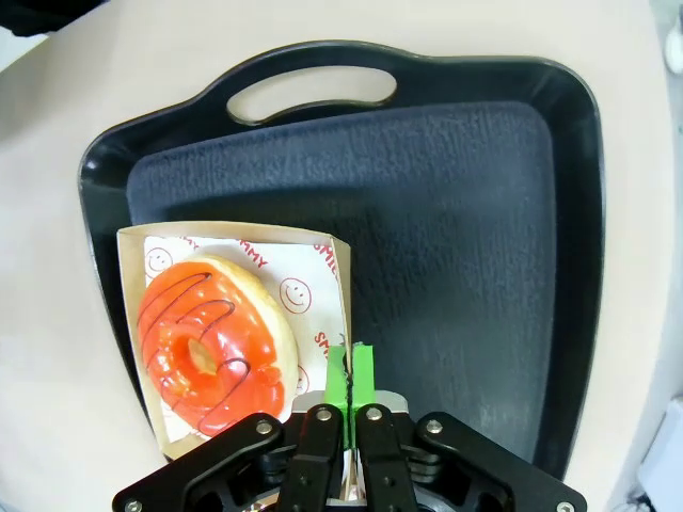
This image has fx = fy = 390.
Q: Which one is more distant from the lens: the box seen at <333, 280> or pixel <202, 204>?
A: pixel <202, 204>
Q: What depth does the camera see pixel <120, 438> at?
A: 283 mm
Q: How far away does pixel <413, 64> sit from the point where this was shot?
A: 157 mm
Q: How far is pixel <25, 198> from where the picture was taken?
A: 226 mm
